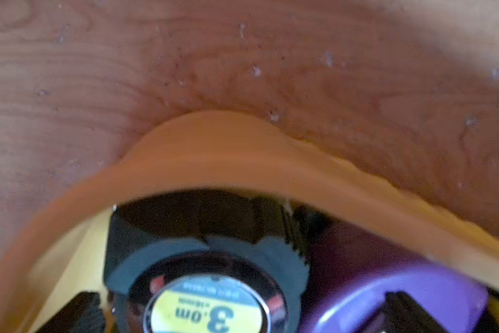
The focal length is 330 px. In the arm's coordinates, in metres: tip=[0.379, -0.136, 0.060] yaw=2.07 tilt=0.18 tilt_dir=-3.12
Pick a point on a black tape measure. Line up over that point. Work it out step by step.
Black tape measure: at (199, 244)
Going straight down, the gripper lands at: (234, 302)
Error right in the picture ≈ -0.009 m
Error up in the picture ≈ 0.020 m
Picture right, in the arm's axes = (cos(yaw), sin(yaw)) = (cos(2.07), sin(2.07)) = (-0.479, 0.878)
Picture up, in the arm's axes = (-sin(yaw), cos(yaw)) = (-0.878, -0.479)
Move = error right × picture right + error up × picture up = -0.009 × (-0.479, 0.878) + 0.020 × (-0.878, -0.479) = (-0.013, -0.017) m
Target = tip + move = (0.379, -0.136) + (-0.013, -0.017) = (0.366, -0.153) m
Length of the move = √((-0.013)² + (-0.017)²) = 0.021 m
Already lined up (within 0.02 m)? 0.021 ≥ 0.02, so no
